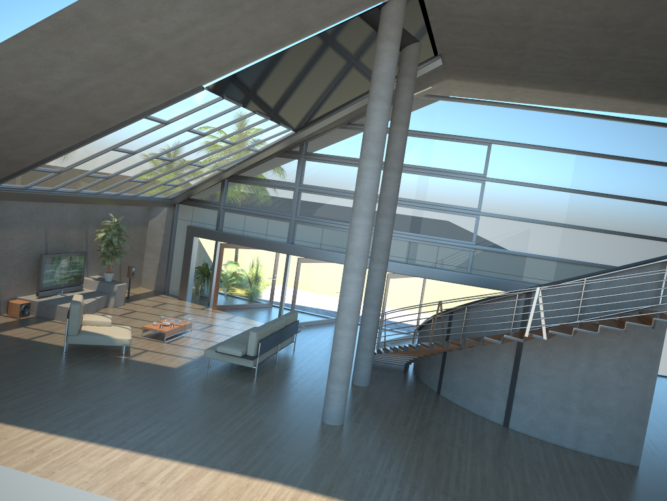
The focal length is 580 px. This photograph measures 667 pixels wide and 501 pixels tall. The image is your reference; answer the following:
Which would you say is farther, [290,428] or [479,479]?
[290,428]

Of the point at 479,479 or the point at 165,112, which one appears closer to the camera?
the point at 479,479

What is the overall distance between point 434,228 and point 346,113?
3777 mm

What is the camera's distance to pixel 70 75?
7880 mm

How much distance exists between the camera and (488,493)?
26.1 feet

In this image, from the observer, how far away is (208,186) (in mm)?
17004

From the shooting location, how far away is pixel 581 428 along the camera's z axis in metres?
9.92

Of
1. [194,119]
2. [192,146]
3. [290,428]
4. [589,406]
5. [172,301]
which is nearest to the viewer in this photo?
[290,428]

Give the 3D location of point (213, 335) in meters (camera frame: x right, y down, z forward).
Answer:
(-2.92, 2.07, 14.05)

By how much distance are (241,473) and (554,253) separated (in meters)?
10.5

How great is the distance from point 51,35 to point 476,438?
869 centimetres

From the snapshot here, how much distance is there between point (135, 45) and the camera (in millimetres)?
7711

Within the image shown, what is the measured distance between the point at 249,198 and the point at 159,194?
99.5 inches

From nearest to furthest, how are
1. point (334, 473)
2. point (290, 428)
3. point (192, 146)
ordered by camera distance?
point (334, 473) → point (290, 428) → point (192, 146)

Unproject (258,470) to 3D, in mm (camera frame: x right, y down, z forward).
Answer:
(-997, 2913, 7654)

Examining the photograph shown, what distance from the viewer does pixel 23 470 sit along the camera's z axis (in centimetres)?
685

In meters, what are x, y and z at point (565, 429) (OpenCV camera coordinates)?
(4.02, 3.11, 10.04)

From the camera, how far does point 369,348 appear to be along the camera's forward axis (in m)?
11.7

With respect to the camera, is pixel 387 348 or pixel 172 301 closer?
pixel 387 348

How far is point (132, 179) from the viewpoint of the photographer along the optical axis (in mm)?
13802

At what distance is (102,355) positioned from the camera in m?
11.4

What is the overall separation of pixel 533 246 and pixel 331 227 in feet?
17.5

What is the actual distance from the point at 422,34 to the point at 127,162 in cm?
665
